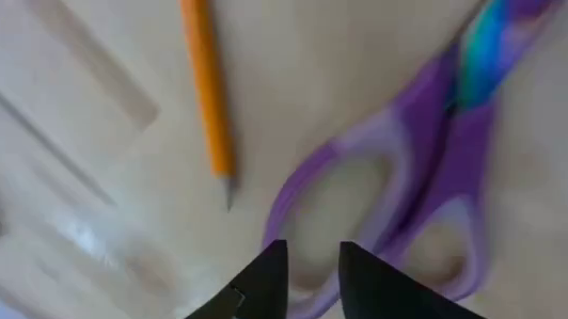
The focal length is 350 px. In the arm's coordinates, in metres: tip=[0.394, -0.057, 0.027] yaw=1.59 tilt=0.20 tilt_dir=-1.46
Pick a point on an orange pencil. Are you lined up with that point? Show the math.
Orange pencil: pixel (207, 86)
Spot straight below the gripper: (320, 225)
Offset right in the picture ≈ -0.037 m
Offset up in the picture ≈ 0.050 m
Picture right, in the arm's axes = (cos(yaw), sin(yaw)) = (cos(1.59), sin(1.59)) = (-0.019, 1.000)
Picture up, in the arm's axes = (-sin(yaw), cos(yaw)) = (-1.000, -0.019)
Move = offset right * picture right + offset up * picture up = -0.037 * (-0.019, 1.000) + 0.050 * (-1.000, -0.019) = (-0.049, -0.038) m
New position = tip + move = (0.394, -0.057) + (-0.049, -0.038) = (0.345, -0.095) m
Length of the move = sqrt((-0.049)^2 + (-0.038)^2) = 0.062 m
Lined up (within 0.02 m)? 0.062 >= 0.02, so no
